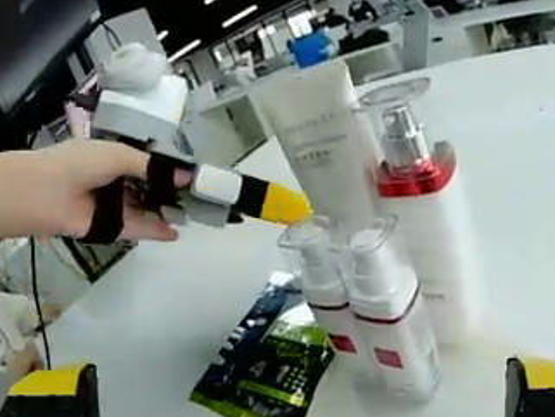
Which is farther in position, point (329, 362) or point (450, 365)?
point (329, 362)

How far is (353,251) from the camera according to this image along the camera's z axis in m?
0.15

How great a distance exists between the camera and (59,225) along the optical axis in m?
0.22

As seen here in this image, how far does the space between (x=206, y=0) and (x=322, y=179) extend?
18.187 ft

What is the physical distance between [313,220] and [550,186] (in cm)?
27.7

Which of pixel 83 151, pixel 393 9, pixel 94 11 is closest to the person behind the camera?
pixel 83 151

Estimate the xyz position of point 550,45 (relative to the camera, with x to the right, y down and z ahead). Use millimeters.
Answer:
(744, -451, 726)

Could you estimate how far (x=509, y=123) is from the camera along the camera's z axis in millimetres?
449

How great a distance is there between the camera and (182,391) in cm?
28.6

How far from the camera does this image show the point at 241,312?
35.9 cm

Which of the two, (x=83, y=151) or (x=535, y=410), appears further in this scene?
(x=83, y=151)

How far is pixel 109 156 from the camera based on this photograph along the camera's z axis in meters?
0.23

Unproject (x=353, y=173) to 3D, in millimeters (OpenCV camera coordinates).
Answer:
(41, -19, 195)

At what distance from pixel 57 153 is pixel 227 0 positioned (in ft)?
18.54

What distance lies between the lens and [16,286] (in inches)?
61.42

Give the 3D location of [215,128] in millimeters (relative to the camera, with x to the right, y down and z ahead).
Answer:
(-689, -872, 3932)

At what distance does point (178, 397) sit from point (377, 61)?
8.922 feet

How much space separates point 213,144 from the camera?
12.967 feet

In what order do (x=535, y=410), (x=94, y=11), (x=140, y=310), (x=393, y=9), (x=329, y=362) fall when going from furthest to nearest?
(x=393, y=9), (x=94, y=11), (x=140, y=310), (x=329, y=362), (x=535, y=410)

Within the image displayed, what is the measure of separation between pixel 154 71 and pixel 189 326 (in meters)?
0.26

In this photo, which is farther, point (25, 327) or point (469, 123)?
point (25, 327)

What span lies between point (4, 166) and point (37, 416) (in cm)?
18.1

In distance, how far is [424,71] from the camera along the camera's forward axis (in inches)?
38.38
